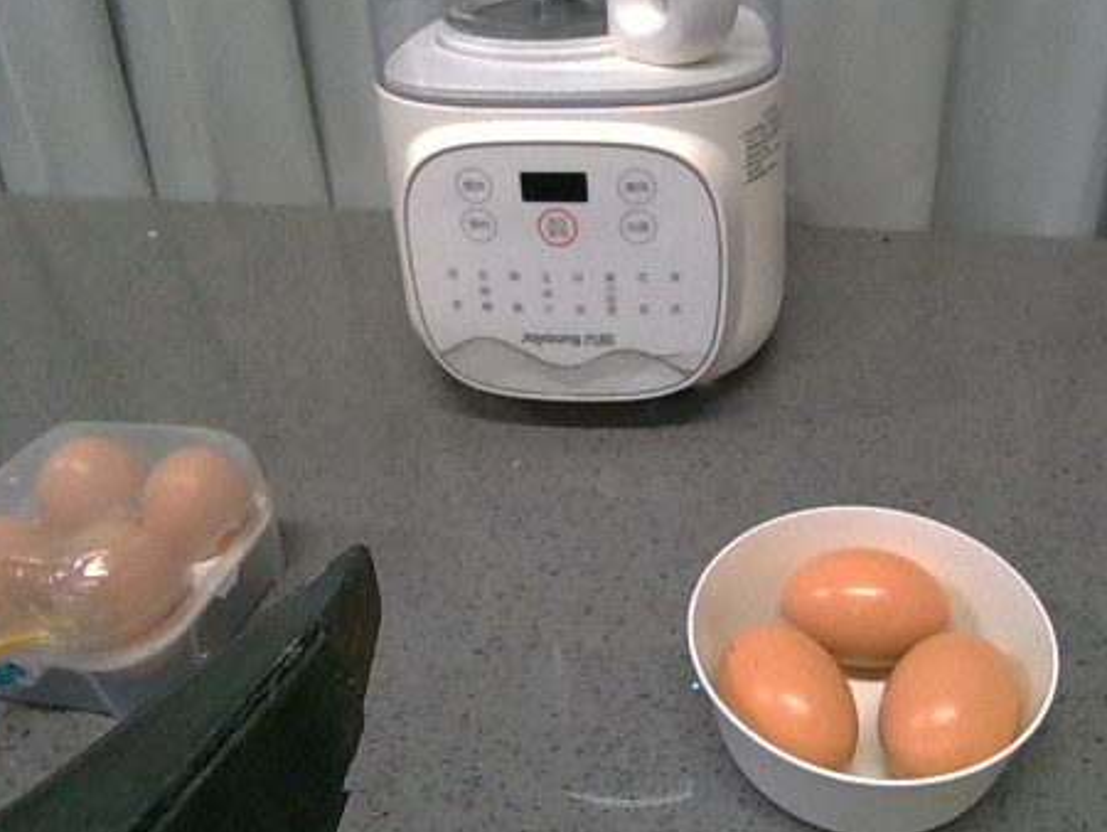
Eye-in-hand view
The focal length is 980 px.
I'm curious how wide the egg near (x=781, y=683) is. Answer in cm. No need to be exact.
3 cm
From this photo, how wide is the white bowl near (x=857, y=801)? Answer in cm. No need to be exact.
12 cm
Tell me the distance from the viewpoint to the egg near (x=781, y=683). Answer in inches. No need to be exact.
12 in
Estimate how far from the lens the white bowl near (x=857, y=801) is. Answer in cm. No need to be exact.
28 cm
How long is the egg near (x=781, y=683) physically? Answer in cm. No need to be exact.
5 cm
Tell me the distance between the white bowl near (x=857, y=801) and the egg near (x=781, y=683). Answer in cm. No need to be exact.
4 cm
